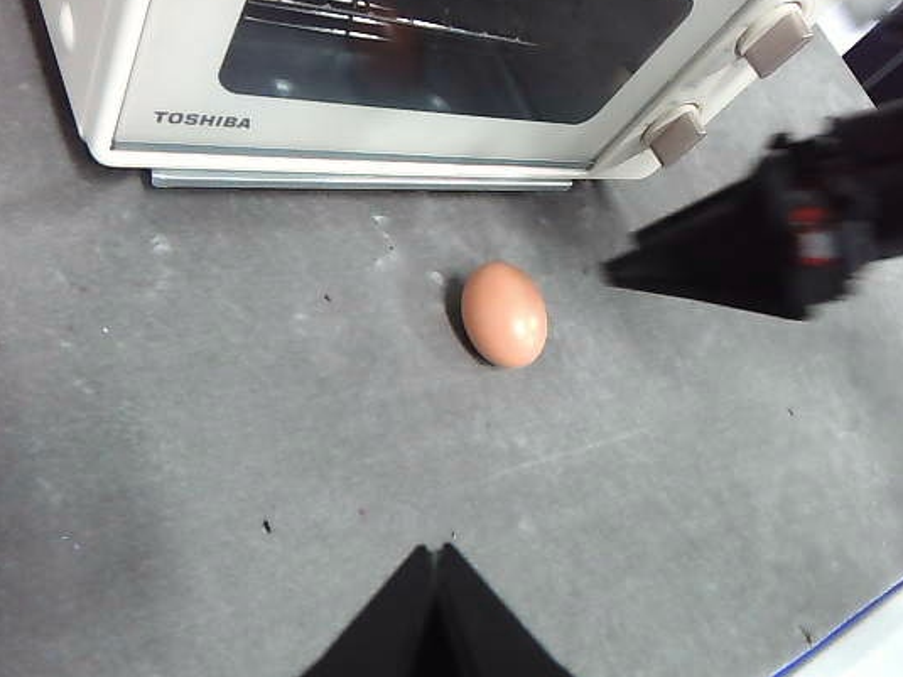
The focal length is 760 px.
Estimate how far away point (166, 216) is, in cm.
35.1
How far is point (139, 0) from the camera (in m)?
0.250
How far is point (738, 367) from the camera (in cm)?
53.3
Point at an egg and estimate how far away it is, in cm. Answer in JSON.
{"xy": [503, 313], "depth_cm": 39.5}
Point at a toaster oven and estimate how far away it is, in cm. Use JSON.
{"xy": [208, 80], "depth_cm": 29.4}
